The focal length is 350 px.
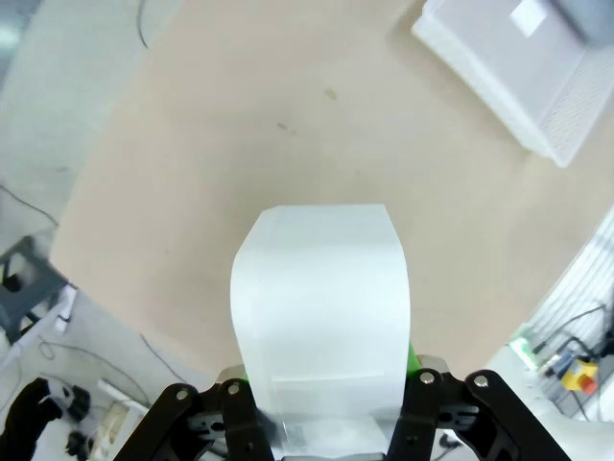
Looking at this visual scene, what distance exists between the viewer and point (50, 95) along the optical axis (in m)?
1.085

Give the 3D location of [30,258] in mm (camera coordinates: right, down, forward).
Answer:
(-1273, 49, 1187)

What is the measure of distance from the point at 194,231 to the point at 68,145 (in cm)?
128.2

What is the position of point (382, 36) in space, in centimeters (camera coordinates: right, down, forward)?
(7.0, -21.7, 30.8)

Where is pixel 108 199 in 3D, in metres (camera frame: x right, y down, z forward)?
(-0.239, -0.057, 0.352)

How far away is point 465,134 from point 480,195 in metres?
0.074

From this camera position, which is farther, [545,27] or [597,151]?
[597,151]

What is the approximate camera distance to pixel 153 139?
333 mm

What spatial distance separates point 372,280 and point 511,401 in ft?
0.199

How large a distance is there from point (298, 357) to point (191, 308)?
0.350m

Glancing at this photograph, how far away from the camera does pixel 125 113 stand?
1.049 feet

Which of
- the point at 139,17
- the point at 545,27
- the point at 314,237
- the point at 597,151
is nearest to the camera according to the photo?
the point at 314,237

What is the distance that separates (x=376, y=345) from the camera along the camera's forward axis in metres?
0.091

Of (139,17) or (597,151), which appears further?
(139,17)

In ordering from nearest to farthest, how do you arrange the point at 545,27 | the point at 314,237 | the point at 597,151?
1. the point at 314,237
2. the point at 545,27
3. the point at 597,151

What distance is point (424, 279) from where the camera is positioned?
409 millimetres

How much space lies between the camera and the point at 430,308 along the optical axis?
0.424m

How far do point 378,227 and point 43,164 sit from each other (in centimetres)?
167.7

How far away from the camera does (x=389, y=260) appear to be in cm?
9.1

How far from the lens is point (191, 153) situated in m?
0.342

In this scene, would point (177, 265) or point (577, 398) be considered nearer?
point (177, 265)

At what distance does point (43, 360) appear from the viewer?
144.9 centimetres

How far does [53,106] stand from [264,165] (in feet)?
4.630
